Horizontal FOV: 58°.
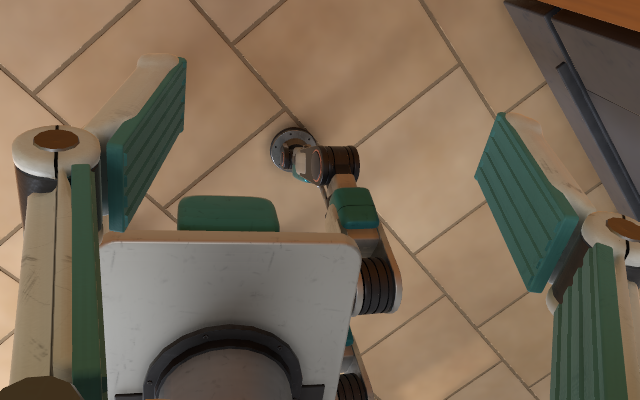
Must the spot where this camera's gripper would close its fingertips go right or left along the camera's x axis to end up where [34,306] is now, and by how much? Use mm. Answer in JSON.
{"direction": "left", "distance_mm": 51}

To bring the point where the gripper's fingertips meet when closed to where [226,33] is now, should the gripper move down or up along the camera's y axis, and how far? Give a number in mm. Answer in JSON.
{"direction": "up", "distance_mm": 291}

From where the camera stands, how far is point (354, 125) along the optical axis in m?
1.203

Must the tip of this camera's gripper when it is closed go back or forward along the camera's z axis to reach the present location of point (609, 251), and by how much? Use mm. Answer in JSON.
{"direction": "back", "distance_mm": 49}

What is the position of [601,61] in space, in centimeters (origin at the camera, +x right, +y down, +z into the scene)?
(41.8, -20.6, 85.4)

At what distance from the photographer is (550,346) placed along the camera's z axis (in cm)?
163.8

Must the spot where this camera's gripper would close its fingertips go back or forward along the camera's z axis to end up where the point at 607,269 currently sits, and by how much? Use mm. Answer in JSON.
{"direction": "back", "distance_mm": 55}

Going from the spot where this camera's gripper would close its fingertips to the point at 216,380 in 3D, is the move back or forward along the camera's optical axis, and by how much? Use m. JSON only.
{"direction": "forward", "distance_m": 0.454}

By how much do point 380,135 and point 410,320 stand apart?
532 mm

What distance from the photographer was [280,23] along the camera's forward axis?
3.536 ft

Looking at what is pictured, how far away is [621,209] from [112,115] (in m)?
1.377

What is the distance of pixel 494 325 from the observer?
5.105 ft

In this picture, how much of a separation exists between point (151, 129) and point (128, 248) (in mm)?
496

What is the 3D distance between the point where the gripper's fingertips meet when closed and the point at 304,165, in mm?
818

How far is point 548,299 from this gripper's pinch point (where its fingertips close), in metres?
0.072

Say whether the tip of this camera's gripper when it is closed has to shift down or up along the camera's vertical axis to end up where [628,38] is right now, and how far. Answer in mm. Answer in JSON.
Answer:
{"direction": "up", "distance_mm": 195}

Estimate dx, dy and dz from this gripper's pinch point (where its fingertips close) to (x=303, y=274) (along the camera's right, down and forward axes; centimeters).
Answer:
(-2.5, 10.5, 49.9)

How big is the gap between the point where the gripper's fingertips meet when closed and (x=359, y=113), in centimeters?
103.7

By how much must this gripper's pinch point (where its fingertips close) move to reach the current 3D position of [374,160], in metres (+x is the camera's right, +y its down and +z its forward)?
(0.113, -0.068, 1.080)

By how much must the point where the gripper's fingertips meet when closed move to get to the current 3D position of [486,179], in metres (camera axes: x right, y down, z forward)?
(0.047, 0.012, 0.010)
